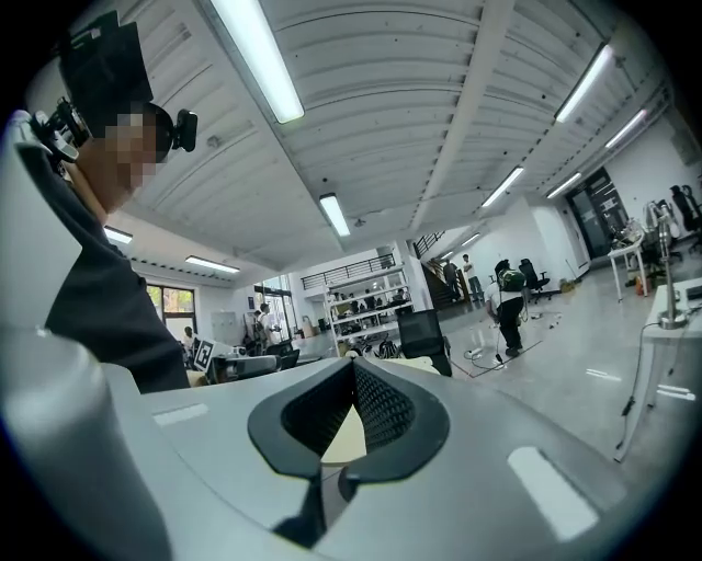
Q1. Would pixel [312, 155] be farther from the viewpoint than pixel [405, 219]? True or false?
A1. false

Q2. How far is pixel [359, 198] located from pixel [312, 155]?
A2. 117 cm

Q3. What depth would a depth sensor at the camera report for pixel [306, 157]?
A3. 156 cm

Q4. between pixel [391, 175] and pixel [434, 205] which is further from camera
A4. pixel [434, 205]

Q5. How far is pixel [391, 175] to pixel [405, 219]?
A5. 167 cm

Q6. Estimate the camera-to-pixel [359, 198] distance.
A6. 259 cm

